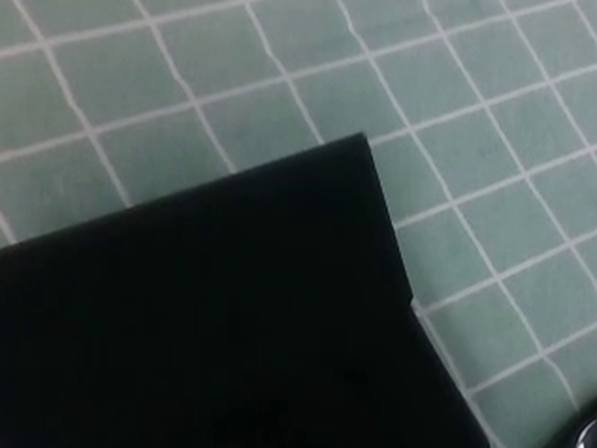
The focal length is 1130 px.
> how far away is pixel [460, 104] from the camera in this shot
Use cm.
Approximately 53.3 cm
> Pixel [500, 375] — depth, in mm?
Approximately 476 mm
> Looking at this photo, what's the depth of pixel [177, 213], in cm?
Approximately 39.5 cm
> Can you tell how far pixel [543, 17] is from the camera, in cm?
Approximately 57.6 cm
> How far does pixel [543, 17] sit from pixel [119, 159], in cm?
Approximately 24.0 cm
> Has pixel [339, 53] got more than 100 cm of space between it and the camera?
No
